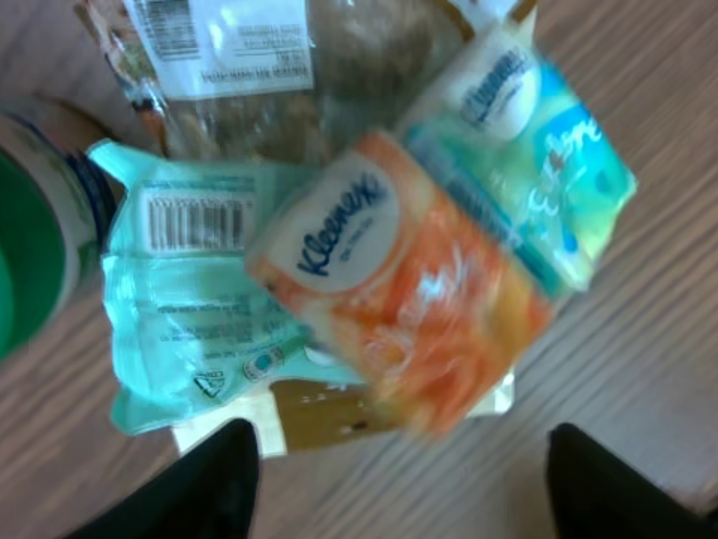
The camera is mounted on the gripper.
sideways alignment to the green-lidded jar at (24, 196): left by 8.8 centimeters
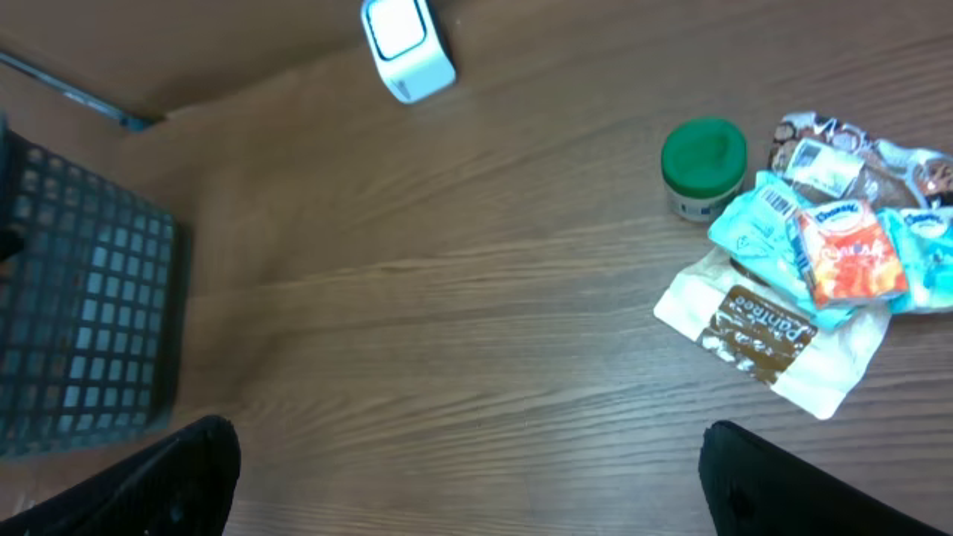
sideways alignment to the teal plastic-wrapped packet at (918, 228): right by 31.2 centimeters
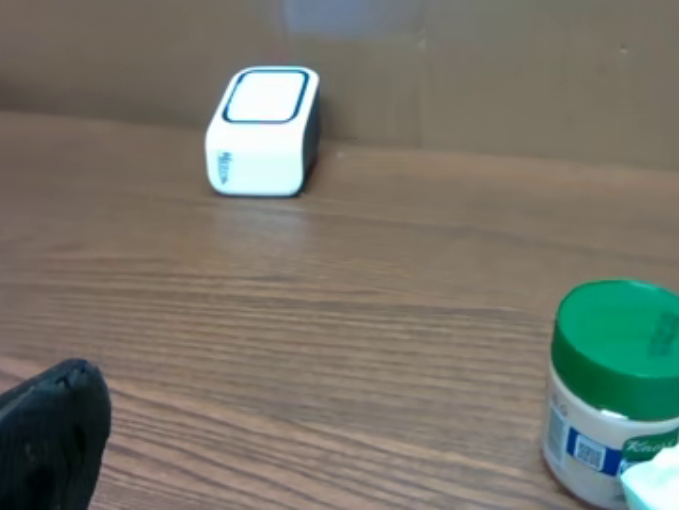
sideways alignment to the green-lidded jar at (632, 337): right by 9.5 centimeters
